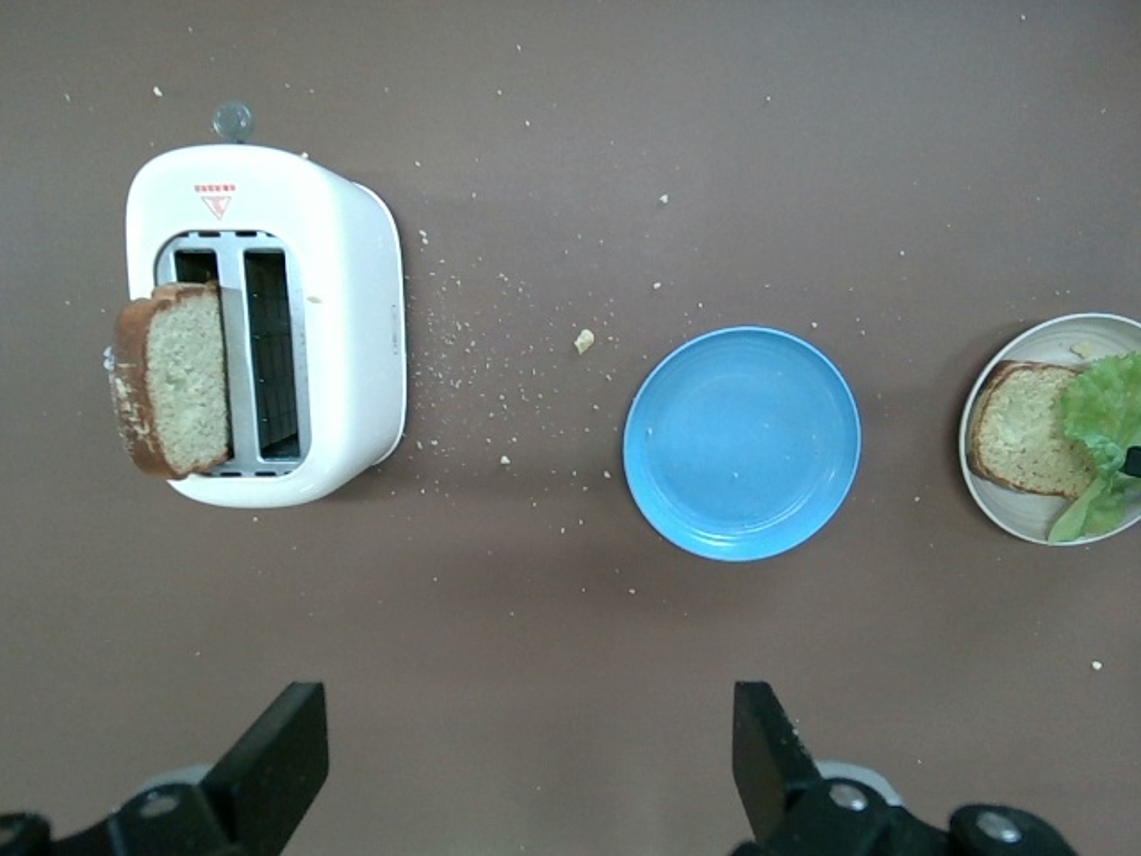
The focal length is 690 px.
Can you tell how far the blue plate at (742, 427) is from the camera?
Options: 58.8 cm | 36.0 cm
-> 58.8 cm
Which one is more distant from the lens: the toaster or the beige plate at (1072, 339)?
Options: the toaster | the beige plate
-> the beige plate
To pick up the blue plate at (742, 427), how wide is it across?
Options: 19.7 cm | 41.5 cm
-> 19.7 cm
